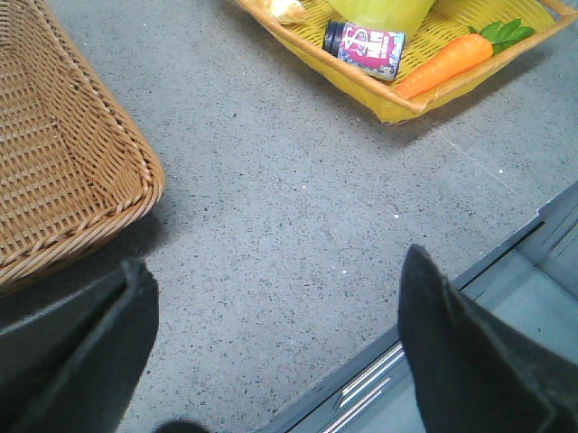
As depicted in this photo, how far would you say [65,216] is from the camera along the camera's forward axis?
32.4 centimetres

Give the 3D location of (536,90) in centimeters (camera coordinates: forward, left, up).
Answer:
(48.5, -26.7, 11.5)

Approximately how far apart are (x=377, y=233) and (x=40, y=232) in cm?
24.9

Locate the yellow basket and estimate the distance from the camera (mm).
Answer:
[316,54], 396 mm

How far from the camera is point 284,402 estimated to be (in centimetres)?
26.7

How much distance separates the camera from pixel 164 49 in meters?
0.493

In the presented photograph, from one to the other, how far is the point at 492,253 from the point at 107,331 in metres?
0.332

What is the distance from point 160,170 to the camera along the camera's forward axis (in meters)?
0.291

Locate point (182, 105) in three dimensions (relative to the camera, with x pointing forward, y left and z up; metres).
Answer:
(0.434, 0.105, 0.089)

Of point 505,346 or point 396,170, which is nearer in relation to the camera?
point 505,346

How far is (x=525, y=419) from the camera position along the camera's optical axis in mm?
68

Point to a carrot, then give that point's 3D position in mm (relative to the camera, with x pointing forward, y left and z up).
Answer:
[447,63], at (436, -154, 130)

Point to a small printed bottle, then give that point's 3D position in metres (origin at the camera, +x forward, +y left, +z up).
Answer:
[363,47], at (0.433, -0.072, 0.145)

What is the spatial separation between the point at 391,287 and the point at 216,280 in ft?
0.414

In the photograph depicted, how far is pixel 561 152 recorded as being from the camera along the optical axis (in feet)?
1.393

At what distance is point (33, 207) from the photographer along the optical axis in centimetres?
32.7

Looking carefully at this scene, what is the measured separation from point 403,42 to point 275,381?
1.075 feet

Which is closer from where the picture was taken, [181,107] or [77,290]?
[77,290]

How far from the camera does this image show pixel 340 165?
1.298 feet

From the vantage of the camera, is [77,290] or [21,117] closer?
[77,290]
